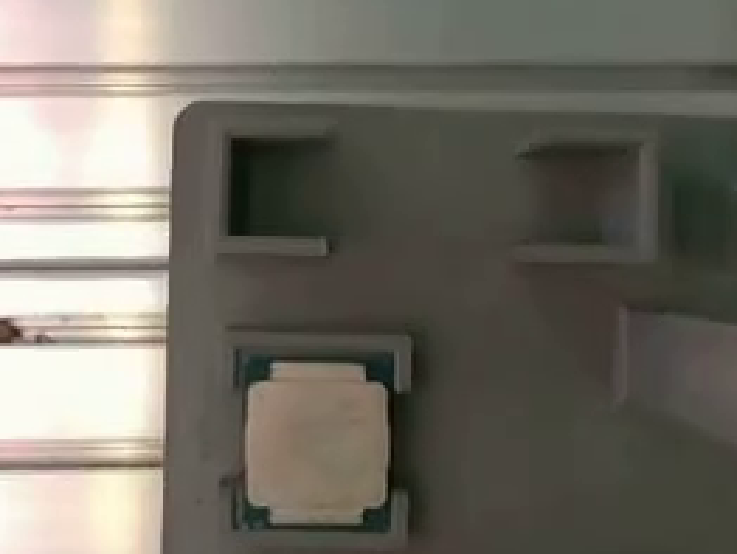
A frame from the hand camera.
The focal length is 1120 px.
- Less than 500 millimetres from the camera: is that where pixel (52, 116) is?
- Yes.
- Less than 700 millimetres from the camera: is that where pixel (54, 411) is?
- Yes.
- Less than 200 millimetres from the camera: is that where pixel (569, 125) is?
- No.
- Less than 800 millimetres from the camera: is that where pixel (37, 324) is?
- Yes.
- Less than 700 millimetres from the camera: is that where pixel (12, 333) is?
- Yes.
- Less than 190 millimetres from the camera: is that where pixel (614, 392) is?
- No.
